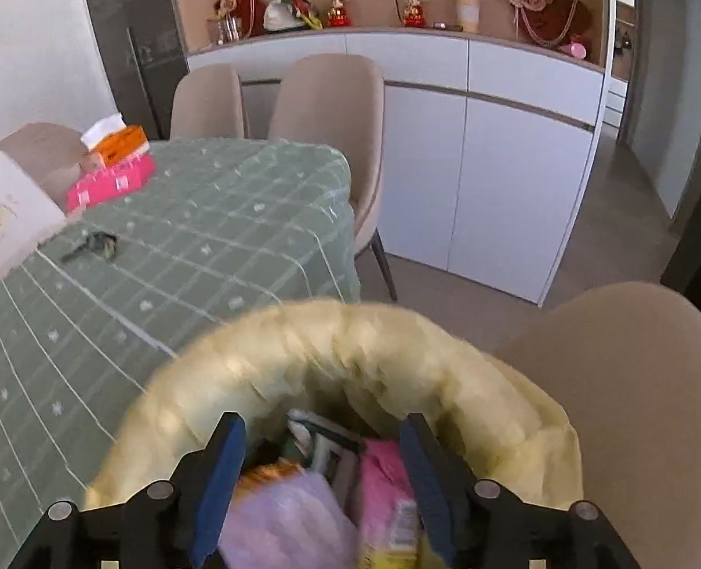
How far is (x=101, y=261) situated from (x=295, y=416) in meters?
0.375

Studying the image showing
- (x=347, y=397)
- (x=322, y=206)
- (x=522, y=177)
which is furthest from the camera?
(x=522, y=177)

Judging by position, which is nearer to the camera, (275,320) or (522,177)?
(275,320)

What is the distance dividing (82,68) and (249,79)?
1.291 metres

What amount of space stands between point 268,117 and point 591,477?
1528mm

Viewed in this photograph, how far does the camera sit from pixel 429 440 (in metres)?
0.095

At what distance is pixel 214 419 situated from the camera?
173 mm

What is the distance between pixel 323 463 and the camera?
211 millimetres

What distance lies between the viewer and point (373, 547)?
0.154 meters

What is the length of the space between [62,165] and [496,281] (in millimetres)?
1492

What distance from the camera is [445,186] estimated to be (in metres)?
1.221

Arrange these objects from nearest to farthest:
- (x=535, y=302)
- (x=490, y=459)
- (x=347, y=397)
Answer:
1. (x=490, y=459)
2. (x=347, y=397)
3. (x=535, y=302)

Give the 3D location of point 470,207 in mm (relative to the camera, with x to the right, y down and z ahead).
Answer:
(434, -284, 1225)

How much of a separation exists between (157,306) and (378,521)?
292 mm

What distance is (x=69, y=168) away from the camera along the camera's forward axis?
0.583m

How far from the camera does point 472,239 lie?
4.283 feet

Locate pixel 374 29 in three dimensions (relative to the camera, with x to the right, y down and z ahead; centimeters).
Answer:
(9.6, -84.8, 95.6)

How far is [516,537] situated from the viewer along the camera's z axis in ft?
0.178

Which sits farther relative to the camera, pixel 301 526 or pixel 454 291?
pixel 454 291

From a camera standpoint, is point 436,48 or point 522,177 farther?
point 522,177

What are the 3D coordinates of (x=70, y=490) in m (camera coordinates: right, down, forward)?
(-0.220, 0.156, 0.180)

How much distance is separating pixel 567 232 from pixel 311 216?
103.7 centimetres

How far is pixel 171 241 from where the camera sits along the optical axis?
41.3 centimetres
